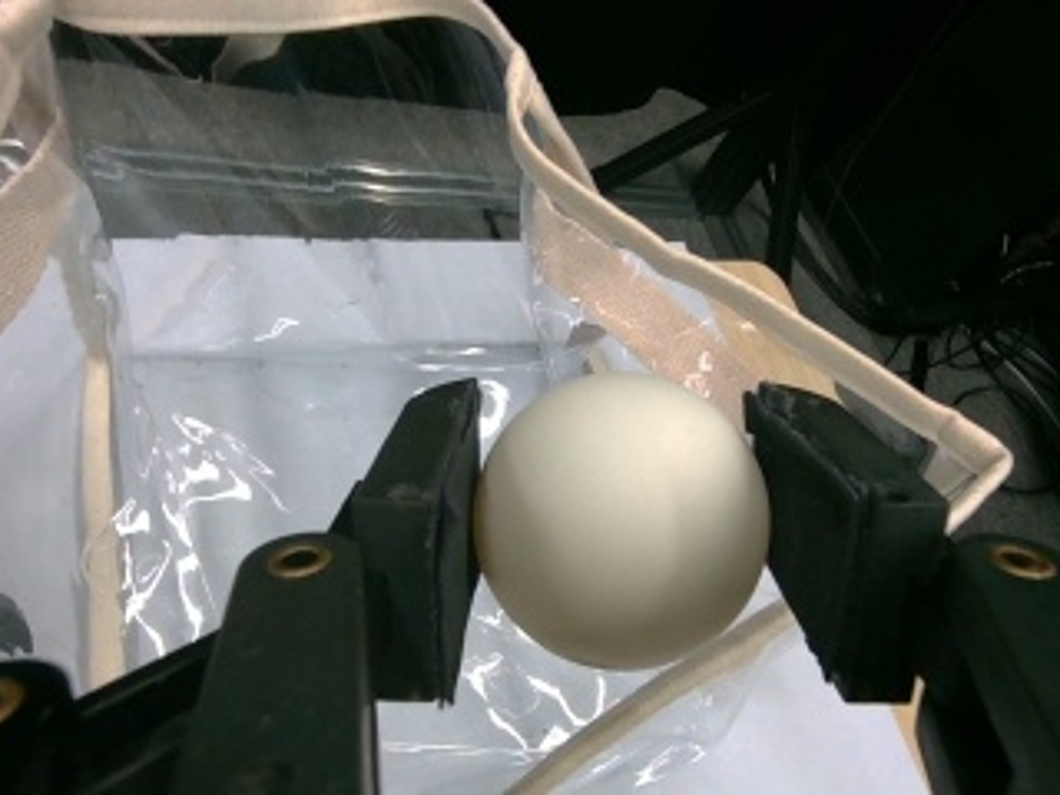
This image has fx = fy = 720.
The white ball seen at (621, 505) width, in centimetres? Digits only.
4
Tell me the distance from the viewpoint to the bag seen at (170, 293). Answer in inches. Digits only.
13
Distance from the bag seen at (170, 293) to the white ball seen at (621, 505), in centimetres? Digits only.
33
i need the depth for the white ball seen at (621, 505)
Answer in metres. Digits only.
0.08
